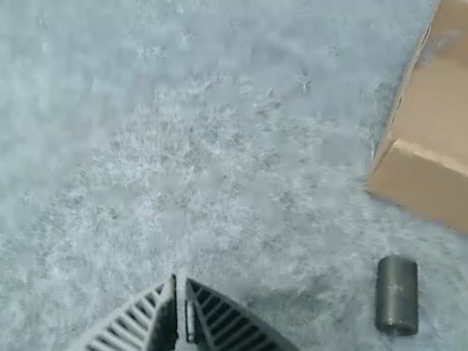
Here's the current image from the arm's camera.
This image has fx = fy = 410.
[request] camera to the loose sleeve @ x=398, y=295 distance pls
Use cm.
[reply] 18.8cm.
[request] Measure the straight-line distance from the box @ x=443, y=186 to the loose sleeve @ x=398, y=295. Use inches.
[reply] About 2.5in.
